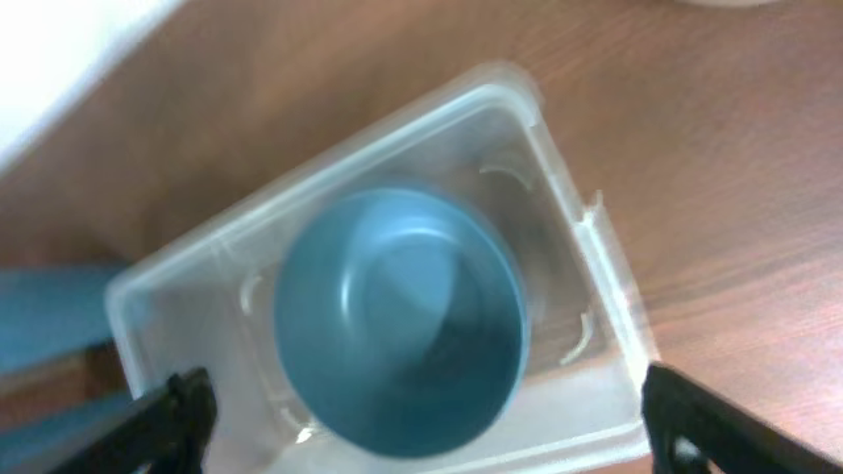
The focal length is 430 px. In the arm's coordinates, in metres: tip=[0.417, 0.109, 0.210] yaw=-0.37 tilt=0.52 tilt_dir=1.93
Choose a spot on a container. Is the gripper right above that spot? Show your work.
Container: pixel (167, 324)
Where the gripper would land: (516, 286)
Offset right in the image ≈ -0.266 m
Offset up in the image ≈ -0.047 m
Image right, in the arm's axes = (cos(yaw), sin(yaw)) = (cos(-0.37), sin(-0.37)) = (0.932, -0.362)
Image up, in the arm's axes = (-sin(yaw), cos(yaw)) = (0.362, 0.932)
Move = offset right × image right + offset up × image up = -0.266 × (0.932, -0.362) + (-0.047) × (0.362, 0.932) = (-0.265, 0.052) m
New position = tip + move = (0.417, 0.109) + (-0.265, 0.052) = (0.152, 0.161) m
Length of the move = √((-0.265)² + 0.052²) = 0.270 m
Lined up (within 0.02 m)? 0.270 ≥ 0.02, so no
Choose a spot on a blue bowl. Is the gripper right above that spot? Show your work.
Blue bowl: pixel (402, 328)
Where the gripper would land: (516, 286)
Offset right in the image ≈ -0.091 m
Offset up in the image ≈ -0.046 m
Image right, in the arm's axes = (cos(yaw), sin(yaw)) = (cos(-0.37), sin(-0.37)) = (0.932, -0.362)
Image up, in the arm's axes = (-sin(yaw), cos(yaw)) = (0.362, 0.932)
Move = offset right × image right + offset up × image up = -0.091 × (0.932, -0.362) + (-0.046) × (0.362, 0.932) = (-0.101, -0.010) m
New position = tip + move = (0.417, 0.109) + (-0.101, -0.010) = (0.316, 0.099) m
Length of the move = √((-0.101)² + (-0.010)²) = 0.101 m
Lined up (within 0.02 m)? 0.101 ≥ 0.02, so no
